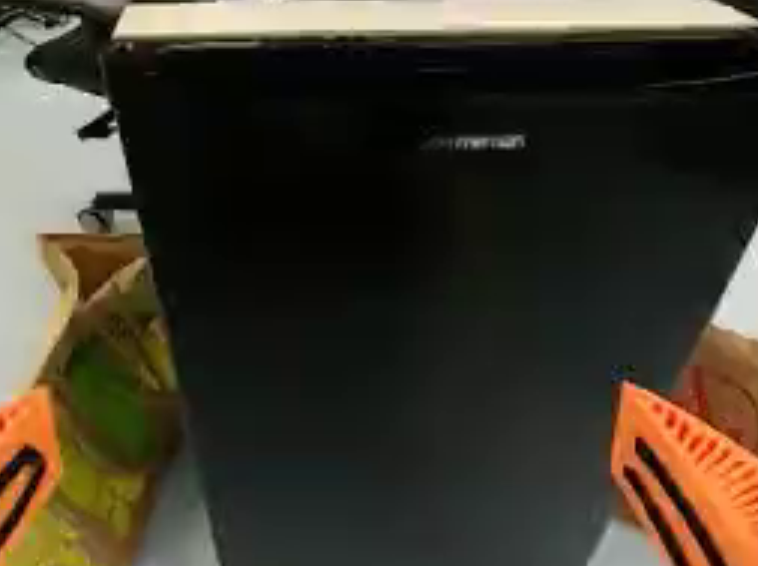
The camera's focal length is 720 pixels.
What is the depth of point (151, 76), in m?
0.443
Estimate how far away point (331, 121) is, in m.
0.463
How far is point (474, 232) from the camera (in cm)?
52.5
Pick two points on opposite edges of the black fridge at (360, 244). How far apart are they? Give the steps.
True size ≈ 45.2 cm
Opposite edges: (148, 248), (750, 237)
Size in the image = √((750 - 148)² + (248 - 237)²) = 602 px
